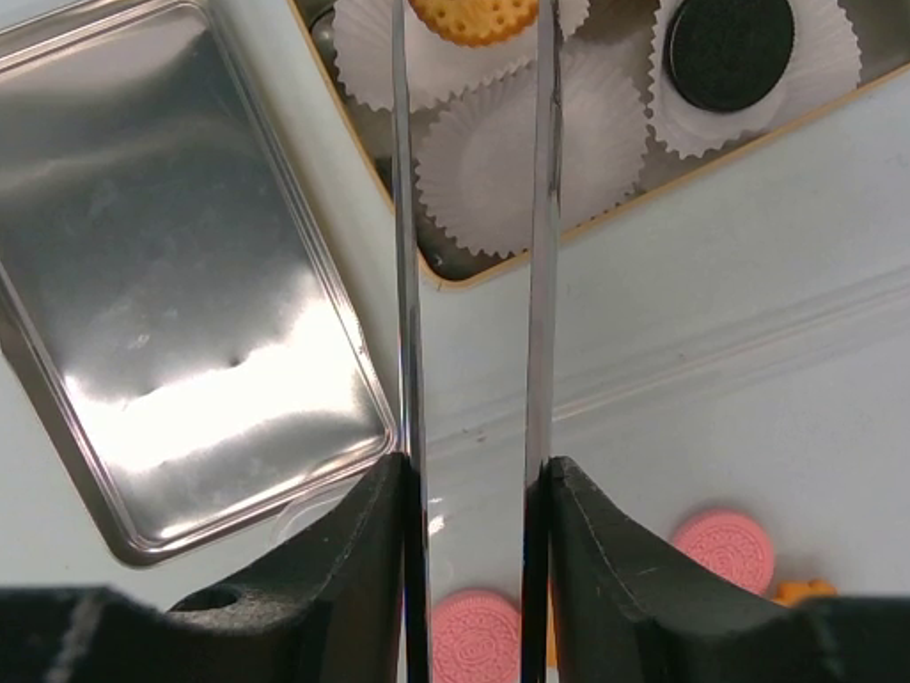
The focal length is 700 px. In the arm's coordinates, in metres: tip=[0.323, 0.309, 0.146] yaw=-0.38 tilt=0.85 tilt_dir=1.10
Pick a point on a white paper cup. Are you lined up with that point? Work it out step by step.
White paper cup: pixel (823, 70)
Where the gripper would land if lowered vertically: (450, 422)
Error right in the image ≈ 0.134 m
Error up in the image ≈ 0.129 m
Image right, in the arm's axes = (cos(yaw), sin(yaw)) = (cos(-0.38), sin(-0.38)) = (0.929, -0.371)
Image up, in the arm's axes = (-sin(yaw), cos(yaw)) = (0.371, 0.929)
Move = error right · image right + error up · image up = 0.134 · (0.929, -0.371) + 0.129 · (0.371, 0.929) = (0.172, 0.070) m
New position = tip + move = (0.323, 0.309) + (0.172, 0.070) = (0.495, 0.379) m
Distance to move = √(0.172² + 0.070²) = 0.186 m
Lined up (within 0.02 m)? 0.186 ≥ 0.02, so no
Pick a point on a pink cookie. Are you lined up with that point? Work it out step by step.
Pink cookie: pixel (478, 627)
Where the gripper would land if lowered vertically: (450, 422)
Error right in the image ≈ 0.010 m
Error up in the image ≈ -0.081 m
Image right, in the arm's axes = (cos(yaw), sin(yaw)) = (cos(-0.38), sin(-0.38)) = (0.929, -0.371)
Image up, in the arm's axes = (-sin(yaw), cos(yaw)) = (0.371, 0.929)
Move = error right · image right + error up · image up = 0.010 · (0.929, -0.371) + (-0.081) · (0.371, 0.929) = (-0.021, -0.079) m
New position = tip + move = (0.323, 0.309) + (-0.021, -0.079) = (0.302, 0.230) m
Distance to move = √((-0.021)² + (-0.079)²) = 0.082 m
Lined up (within 0.02 m)? 0.082 ≥ 0.02, so no
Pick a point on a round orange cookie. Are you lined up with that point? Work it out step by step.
Round orange cookie: pixel (472, 2)
Where the gripper would land if lowered vertically: (450, 422)
Error right in the image ≈ 0.005 m
Error up in the image ≈ 0.136 m
Image right, in the arm's axes = (cos(yaw), sin(yaw)) = (cos(-0.38), sin(-0.38)) = (0.929, -0.371)
Image up, in the arm's axes = (-sin(yaw), cos(yaw)) = (0.371, 0.929)
Move = error right · image right + error up · image up = 0.005 · (0.929, -0.371) + 0.136 · (0.371, 0.929) = (0.055, 0.124) m
New position = tip + move = (0.323, 0.309) + (0.055, 0.124) = (0.378, 0.433) m
Distance to move = √(0.055² + 0.124²) = 0.136 m
Lined up (within 0.02 m)? 0.136 ≥ 0.02, so no
